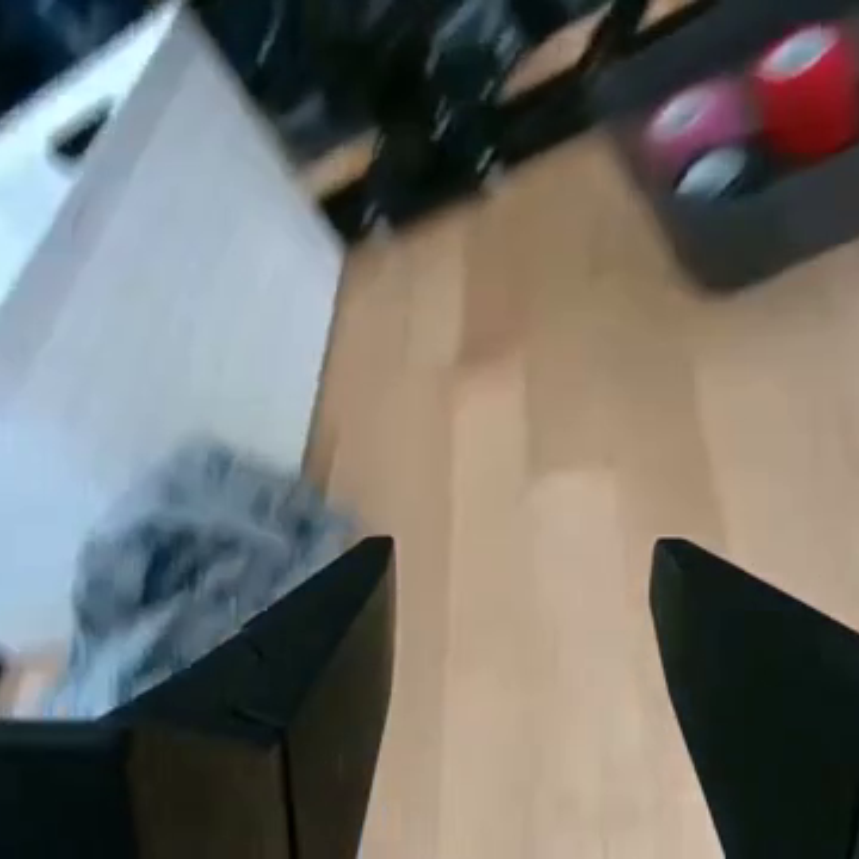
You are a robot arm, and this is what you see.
How far from the camera would you say the red roll at [807, 84] is? Use centimetres. Digits only.
41.3

my fingertips and the cloth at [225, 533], less than 56 cm apart? (Y/N)
Y

The red roll at [807, 84], left or right of the fingertips, and how much? Use centimetres. Digits only. Use signs: + is right.
18.4

